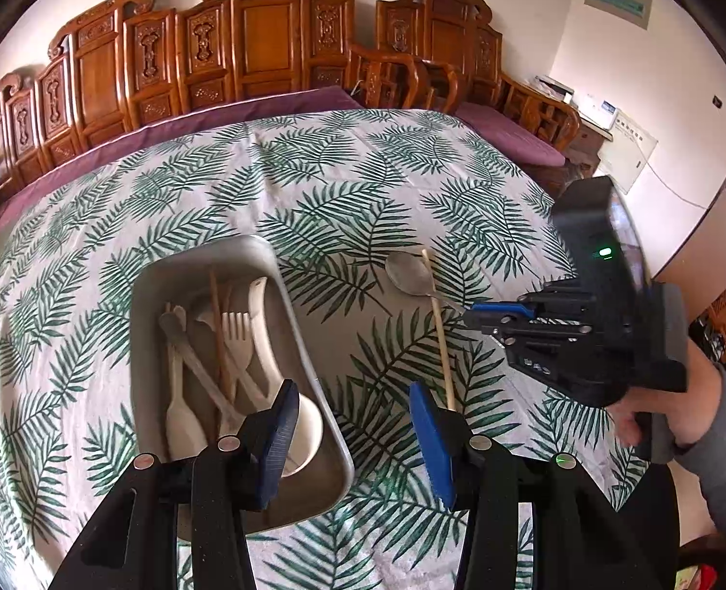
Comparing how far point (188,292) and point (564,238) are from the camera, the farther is point (188,292).
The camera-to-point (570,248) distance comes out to 0.096 m.
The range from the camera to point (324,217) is 0.331 m.
